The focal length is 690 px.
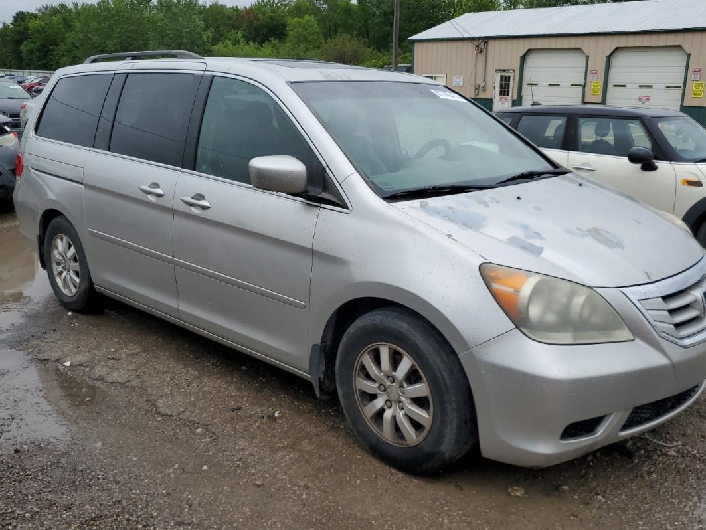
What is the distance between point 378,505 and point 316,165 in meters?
1.53

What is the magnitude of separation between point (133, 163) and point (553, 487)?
2.95 m

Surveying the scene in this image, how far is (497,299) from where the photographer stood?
2.61 metres

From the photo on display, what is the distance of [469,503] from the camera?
9.45ft

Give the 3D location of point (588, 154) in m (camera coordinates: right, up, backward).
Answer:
(2.42, 1.13, -7.03)

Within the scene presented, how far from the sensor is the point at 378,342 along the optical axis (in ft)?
9.63

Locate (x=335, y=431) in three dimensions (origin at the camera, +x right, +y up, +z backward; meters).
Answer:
(-0.09, -0.83, -3.48)

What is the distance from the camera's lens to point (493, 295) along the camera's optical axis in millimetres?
2622

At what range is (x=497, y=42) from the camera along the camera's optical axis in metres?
29.9

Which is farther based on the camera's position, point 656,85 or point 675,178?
point 656,85

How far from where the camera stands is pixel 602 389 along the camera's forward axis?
2.57m

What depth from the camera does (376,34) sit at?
2831 inches

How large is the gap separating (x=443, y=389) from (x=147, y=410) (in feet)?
5.80

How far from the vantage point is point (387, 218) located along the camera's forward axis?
2.95 metres

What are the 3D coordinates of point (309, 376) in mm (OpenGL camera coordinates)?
(-213, -544, -3379)

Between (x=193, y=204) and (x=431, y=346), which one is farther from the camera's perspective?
(x=193, y=204)

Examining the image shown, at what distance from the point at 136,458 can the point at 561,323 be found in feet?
6.59

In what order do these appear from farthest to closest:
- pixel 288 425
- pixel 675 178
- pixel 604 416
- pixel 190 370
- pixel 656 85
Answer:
pixel 656 85
pixel 675 178
pixel 190 370
pixel 288 425
pixel 604 416

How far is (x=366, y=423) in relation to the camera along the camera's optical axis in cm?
312

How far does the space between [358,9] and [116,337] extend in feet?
244

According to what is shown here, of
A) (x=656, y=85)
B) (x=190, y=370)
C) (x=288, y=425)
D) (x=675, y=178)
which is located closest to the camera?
(x=288, y=425)

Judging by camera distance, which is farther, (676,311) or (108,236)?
(108,236)

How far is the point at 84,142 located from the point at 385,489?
3.15m
